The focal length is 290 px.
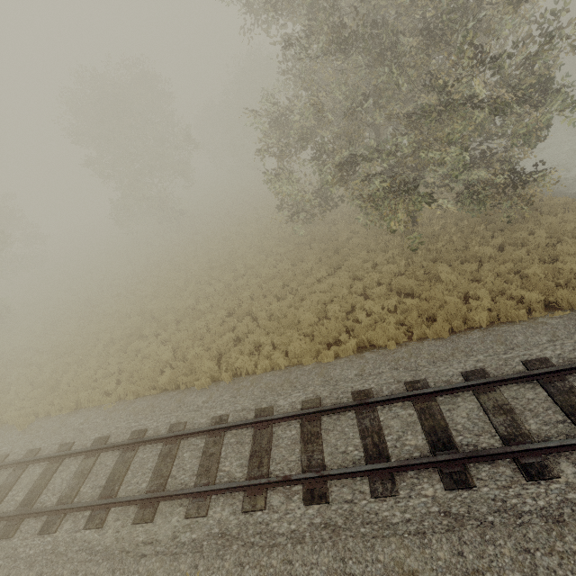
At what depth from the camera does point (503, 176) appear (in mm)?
11094

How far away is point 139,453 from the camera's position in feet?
27.4

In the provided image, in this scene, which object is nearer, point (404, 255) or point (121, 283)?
point (404, 255)

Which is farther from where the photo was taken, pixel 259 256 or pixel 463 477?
pixel 259 256

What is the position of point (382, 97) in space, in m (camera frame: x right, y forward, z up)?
(3.34, 10.23, 6.76)

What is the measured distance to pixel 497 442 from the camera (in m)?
5.84

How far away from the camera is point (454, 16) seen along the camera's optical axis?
7.25 metres

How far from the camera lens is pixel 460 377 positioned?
7223 millimetres

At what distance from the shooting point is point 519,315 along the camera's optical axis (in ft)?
28.0

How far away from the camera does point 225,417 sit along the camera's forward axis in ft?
27.5

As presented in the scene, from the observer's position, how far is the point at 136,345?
13828 mm

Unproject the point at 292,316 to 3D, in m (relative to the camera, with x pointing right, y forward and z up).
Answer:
(0.20, 11.67, -1.15)

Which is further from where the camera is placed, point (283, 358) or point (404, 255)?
point (404, 255)

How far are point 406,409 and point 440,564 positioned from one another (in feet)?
9.02

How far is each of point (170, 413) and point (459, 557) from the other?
26.7ft

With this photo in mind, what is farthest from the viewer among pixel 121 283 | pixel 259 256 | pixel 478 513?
pixel 121 283

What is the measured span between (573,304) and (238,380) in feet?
34.1

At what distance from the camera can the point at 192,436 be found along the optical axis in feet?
26.8

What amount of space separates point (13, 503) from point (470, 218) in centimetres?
1972

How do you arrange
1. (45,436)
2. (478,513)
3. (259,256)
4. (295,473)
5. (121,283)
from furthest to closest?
(121,283) → (259,256) → (45,436) → (295,473) → (478,513)
